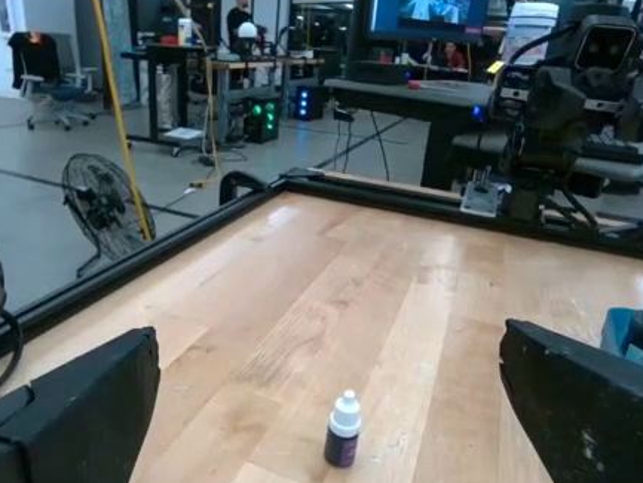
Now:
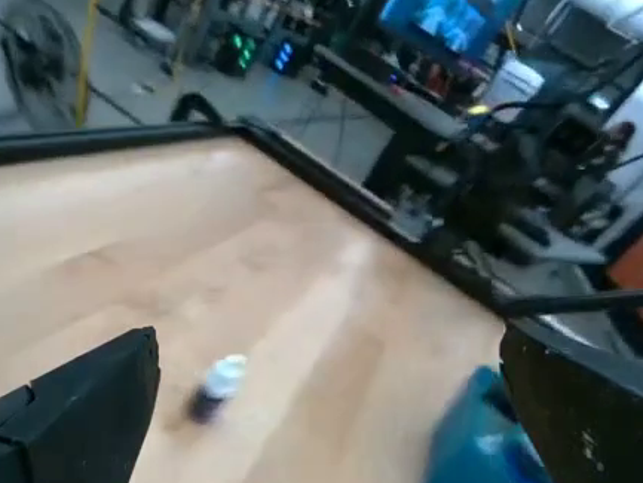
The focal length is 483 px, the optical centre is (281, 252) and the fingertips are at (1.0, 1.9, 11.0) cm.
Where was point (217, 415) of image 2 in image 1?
[356, 453]
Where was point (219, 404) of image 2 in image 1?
[355, 442]
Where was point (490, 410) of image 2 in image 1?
[639, 352]
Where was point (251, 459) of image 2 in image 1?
out of view
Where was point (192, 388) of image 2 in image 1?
[325, 435]
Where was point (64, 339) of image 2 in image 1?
[192, 431]
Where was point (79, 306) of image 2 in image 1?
[197, 398]
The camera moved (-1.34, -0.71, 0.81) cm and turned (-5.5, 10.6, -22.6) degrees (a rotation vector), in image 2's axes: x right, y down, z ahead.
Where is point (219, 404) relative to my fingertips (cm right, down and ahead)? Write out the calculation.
Same point in image 1: (355, 442)
Lens distortion: small
Corrected for the turn = (355, 442) rotated by (5.5, -10.6, 22.6) degrees = (199, 388)
Disparity in x = 199 - 219 = -20 px
Pixels from centre = 199 - 281 = -82 px
Depth = (focal length × move right - pixels from centre × move ahead) / disparity = (483 × (-1.34) - (-82) × 0.81) / (-20) = (-647.22 - (-66.42)) / (-20) = -580.8 / (-20) = 29.0 cm
Right of the camera = (x - centre x) × depth / focal length = (219 - 281) × 29.0 / 483 = -3.7 cm
Down from the camera = (y - centre y) × depth / focal length = (404 - 252) × 29.0 / 483 = 9.1 cm
Offset = (right, down, depth) - fingertips = (-3.7, 9.1, 29.0) - (1.0, 1.9, 11.0) = (-4.7, 7.2, 18.0) cm
Would the fingertips close on that exact spot? no
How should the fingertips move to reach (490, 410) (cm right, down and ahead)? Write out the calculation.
Same point in image 1: (639, 352)
Lens distortion: small
Corrected for the turn = (639, 352) rotated by (5.5, -10.6, 22.6) degrees = (464, 396)
Disparity in x = 464 - 490 = -26 px
Pixels from centre = 464 - 281 = 183 px
Depth = (focal length × move right - pixels from centre × move ahead) / disparity = (483 × (-1.34) - 183 × 0.81) / (-26) = (-647.22 - 148.23) / (-26) = -795.45 / (-26) = 30.6 cm
Right of the camera ≈ 13.4 cm
Down from the camera ≈ 10.1 cm
Offset = (right, down, depth) - fingertips = (13.4, 10.1, 30.6) - (1.0, 1.9, 11.0) = (12.4, 8.2, 19.6) cm
Would the fingertips close on that exact spot? no
